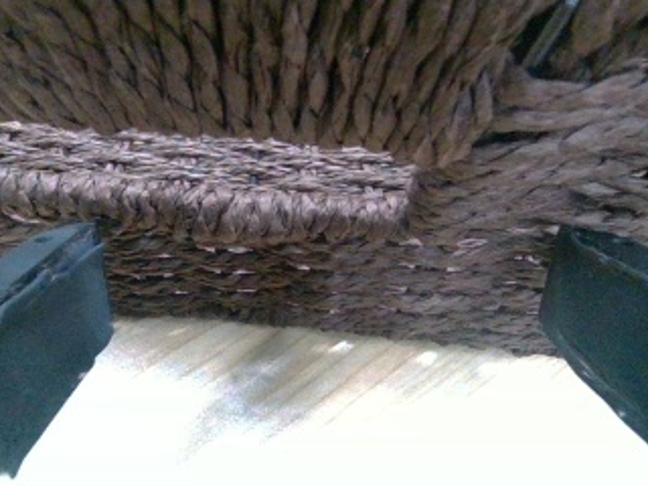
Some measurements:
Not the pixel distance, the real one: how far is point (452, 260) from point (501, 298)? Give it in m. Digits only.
0.023
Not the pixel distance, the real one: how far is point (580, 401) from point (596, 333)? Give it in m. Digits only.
0.082
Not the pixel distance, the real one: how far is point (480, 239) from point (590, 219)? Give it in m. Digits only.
0.025
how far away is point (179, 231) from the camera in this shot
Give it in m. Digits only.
0.094
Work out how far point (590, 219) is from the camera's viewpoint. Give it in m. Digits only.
0.081
